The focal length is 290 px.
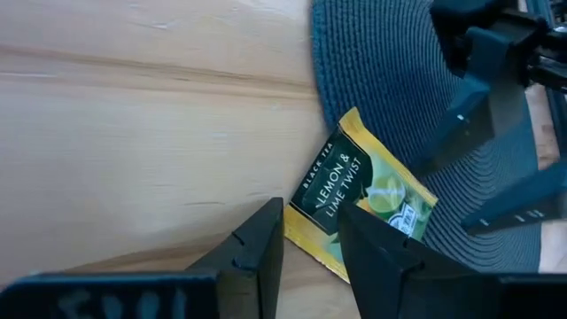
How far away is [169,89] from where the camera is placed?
88 mm

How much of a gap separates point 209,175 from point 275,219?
0.026m

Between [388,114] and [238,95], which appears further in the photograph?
[388,114]

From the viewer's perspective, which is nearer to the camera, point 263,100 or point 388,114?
point 263,100

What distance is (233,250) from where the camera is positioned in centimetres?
6.7

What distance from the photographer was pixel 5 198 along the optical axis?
0.211 ft

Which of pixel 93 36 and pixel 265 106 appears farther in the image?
pixel 265 106

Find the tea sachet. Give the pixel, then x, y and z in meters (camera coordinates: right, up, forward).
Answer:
[363,191], at (0.034, -0.013, 0.124)

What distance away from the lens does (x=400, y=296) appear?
6.1 centimetres

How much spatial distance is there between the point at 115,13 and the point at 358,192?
0.349 feet

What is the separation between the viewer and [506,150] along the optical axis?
22.0 cm

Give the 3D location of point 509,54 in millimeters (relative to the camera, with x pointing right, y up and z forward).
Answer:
(104, 50, 132)

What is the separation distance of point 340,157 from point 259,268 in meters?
0.075

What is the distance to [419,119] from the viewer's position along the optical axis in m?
0.168

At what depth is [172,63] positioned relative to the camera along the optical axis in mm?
89

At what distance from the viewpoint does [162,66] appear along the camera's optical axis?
0.088 meters

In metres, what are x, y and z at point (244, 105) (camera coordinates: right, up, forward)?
(-0.015, 0.020, 0.102)

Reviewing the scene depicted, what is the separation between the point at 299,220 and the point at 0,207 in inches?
3.33
